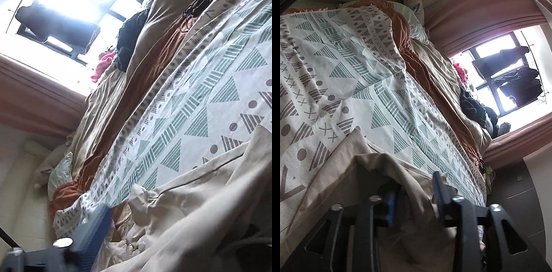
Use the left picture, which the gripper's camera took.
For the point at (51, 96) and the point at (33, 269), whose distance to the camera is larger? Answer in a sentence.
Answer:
Seen from the camera, of the point at (51, 96) and the point at (33, 269) the further one is the point at (51, 96).
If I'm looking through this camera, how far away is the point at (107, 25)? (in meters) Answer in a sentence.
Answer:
The range from the camera to the point at (107, 25) is 2.09m.
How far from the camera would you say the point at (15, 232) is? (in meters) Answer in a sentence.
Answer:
As far as I can tell, the point at (15, 232) is 1.03m from the camera.
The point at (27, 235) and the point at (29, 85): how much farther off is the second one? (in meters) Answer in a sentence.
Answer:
Relative to the camera, the point at (29, 85) is deeper than the point at (27, 235) by 0.45m.
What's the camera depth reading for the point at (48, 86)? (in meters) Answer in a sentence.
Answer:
From where the picture was taken, the point at (48, 86) is about 1.56m away.
